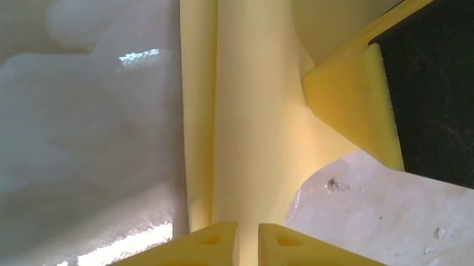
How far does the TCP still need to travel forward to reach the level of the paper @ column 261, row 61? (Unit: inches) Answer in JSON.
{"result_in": 1.6}
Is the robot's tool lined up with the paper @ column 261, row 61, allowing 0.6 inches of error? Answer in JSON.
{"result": false}
